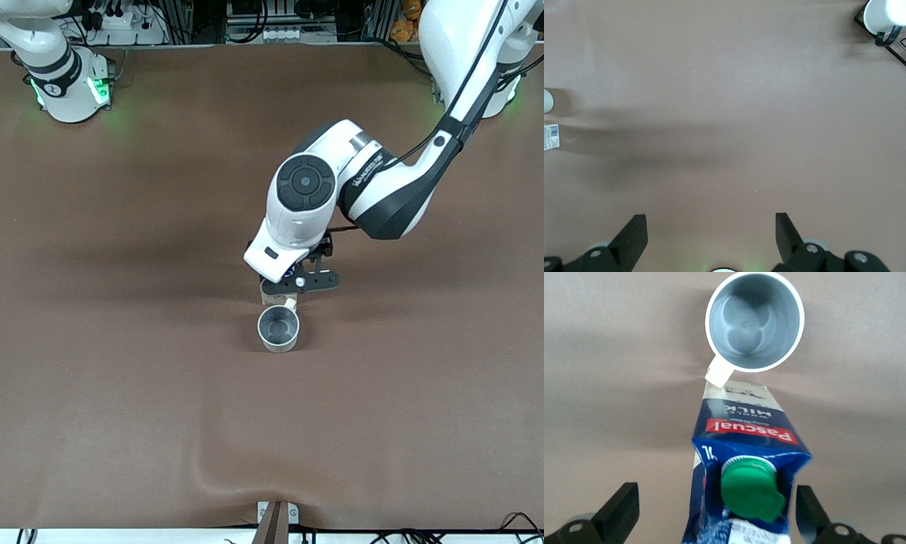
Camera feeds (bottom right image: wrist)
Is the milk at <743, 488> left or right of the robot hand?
right
